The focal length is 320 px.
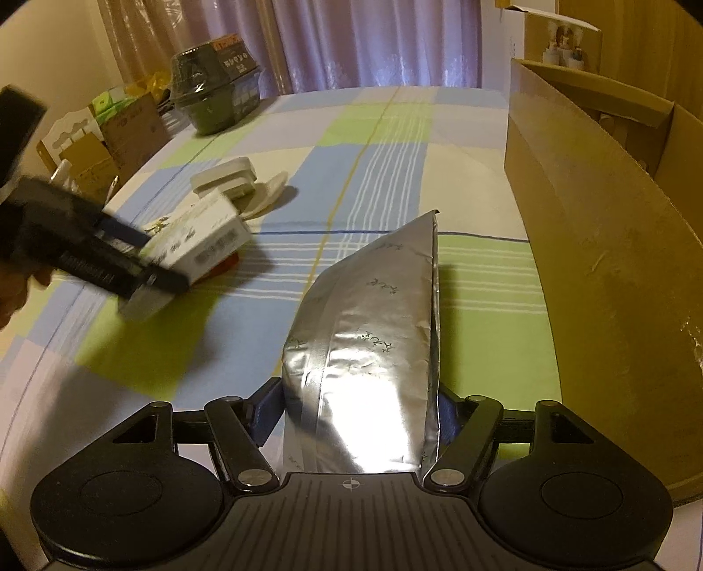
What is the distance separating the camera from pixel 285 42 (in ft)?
3.498

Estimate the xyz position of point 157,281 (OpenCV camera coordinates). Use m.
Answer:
(-0.123, -0.015, 0.186)

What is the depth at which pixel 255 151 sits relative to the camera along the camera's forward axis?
0.415 meters

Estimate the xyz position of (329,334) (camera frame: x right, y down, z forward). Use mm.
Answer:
(-8, 11, 125)

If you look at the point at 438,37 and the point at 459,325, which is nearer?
the point at 459,325

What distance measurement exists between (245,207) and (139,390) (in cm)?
20.5

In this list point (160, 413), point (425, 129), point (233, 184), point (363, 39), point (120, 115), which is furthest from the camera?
point (363, 39)

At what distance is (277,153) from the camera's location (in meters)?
0.395

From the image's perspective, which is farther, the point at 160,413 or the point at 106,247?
the point at 106,247

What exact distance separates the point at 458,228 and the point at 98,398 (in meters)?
0.327

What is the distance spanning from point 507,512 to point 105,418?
0.853ft

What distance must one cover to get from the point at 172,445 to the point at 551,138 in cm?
23.7

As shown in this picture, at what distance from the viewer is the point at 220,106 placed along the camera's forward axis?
461 mm

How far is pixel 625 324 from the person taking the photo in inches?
3.77

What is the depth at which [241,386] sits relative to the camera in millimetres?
195

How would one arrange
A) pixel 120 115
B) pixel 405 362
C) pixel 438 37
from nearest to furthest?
pixel 405 362, pixel 120 115, pixel 438 37

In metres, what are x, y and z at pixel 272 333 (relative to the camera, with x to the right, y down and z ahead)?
(-0.052, 0.020, 0.218)

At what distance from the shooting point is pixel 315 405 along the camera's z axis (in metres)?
0.109

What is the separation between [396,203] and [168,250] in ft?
0.654

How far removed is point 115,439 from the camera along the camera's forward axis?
59mm

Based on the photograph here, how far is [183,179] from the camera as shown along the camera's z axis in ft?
1.328

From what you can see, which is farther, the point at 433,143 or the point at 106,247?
the point at 433,143

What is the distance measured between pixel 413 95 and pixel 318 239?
404 millimetres
